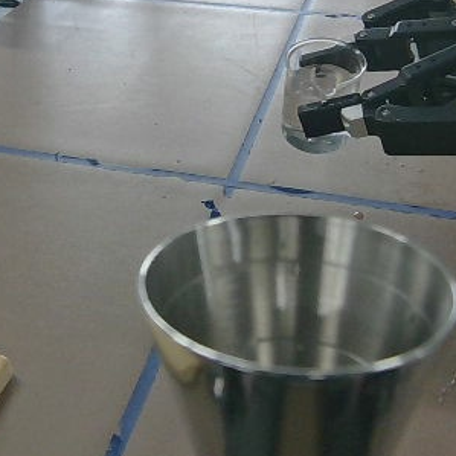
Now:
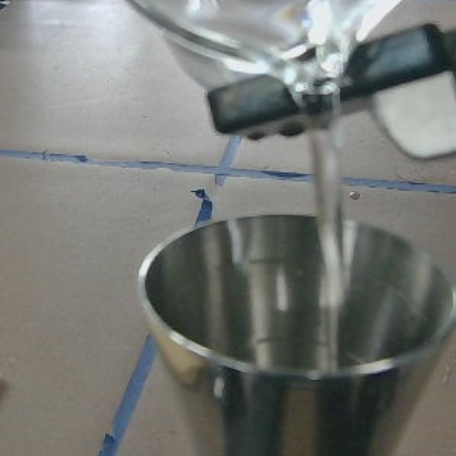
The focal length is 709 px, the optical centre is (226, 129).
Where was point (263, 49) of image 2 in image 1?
moved
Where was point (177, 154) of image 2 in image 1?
[187, 163]
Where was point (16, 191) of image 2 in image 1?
[28, 190]
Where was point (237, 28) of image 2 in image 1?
moved
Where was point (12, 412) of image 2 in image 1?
[22, 408]
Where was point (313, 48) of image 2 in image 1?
moved
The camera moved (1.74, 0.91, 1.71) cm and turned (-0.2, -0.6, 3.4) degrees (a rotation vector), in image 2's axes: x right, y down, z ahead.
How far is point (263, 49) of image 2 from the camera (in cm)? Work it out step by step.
Match in image 1: it moved, so can't triangulate
Estimated depth ≈ 15.1 cm
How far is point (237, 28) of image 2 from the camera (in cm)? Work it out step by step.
Match in image 1: it moved, so can't triangulate
Estimated depth ≈ 15.3 cm
